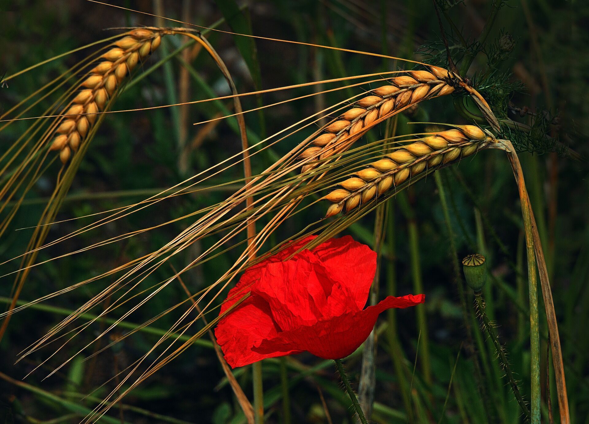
- open gripper how much for the drooping wheat head at 407,165?
- 0.4 inches.
- open gripper how much for the poppy seed pod at 475,271?
- 0.3 inches.
- distance camera the drooping wheat head at 407,165
- 11.7 inches.
- Need to know how long the drooping wheat head at 407,165 is before moving on.
- 2.5 inches.
